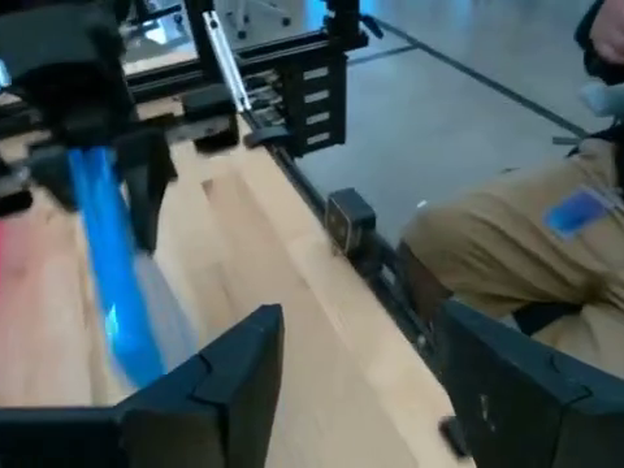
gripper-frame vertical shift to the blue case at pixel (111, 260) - 3.1 cm down
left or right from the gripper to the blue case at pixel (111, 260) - Left
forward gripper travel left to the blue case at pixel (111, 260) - 10.8 cm
